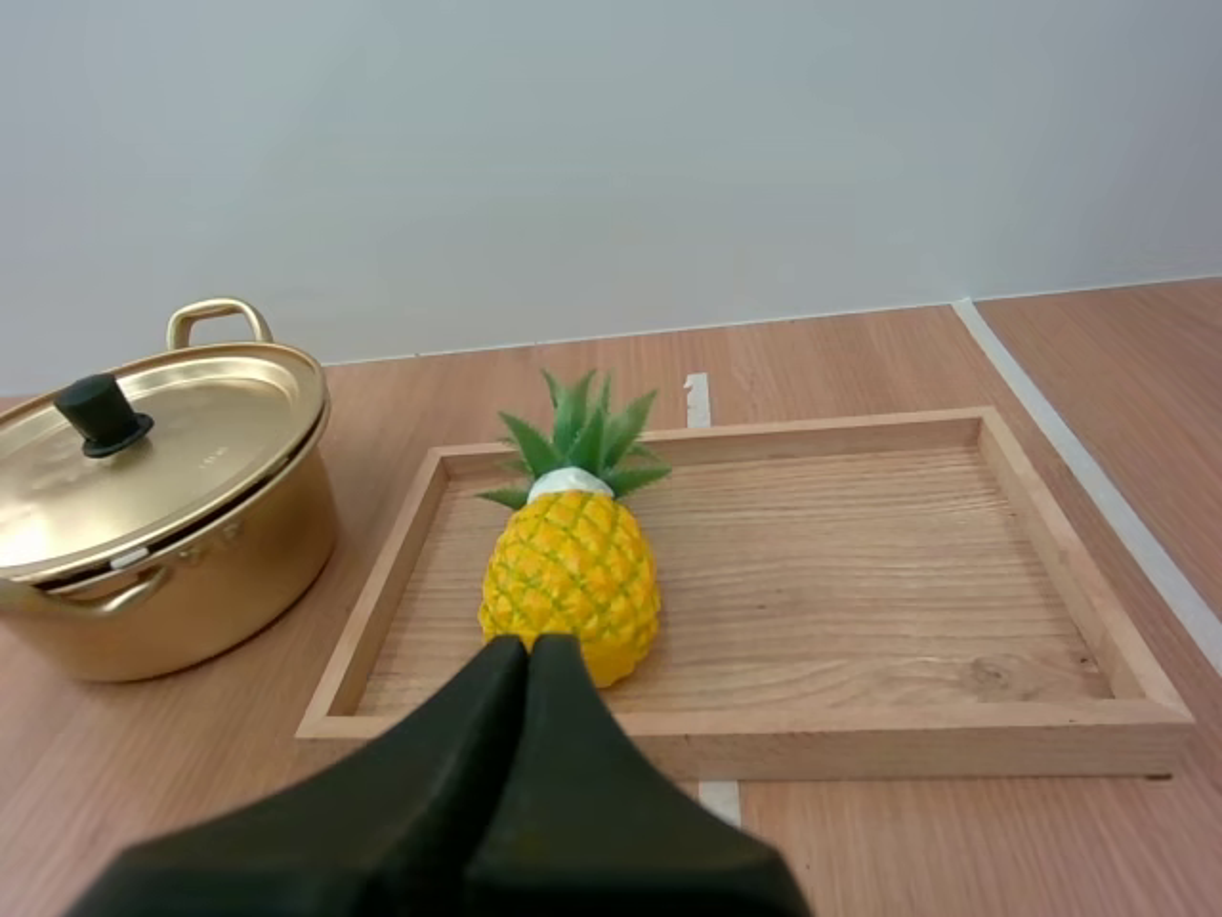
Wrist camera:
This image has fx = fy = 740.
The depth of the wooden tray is 0.263 m.
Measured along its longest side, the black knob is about 0.030 m.
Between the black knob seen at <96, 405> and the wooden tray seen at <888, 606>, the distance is 0.308 m.
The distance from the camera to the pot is 0.266 m.
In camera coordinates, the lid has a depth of 0.286 m.
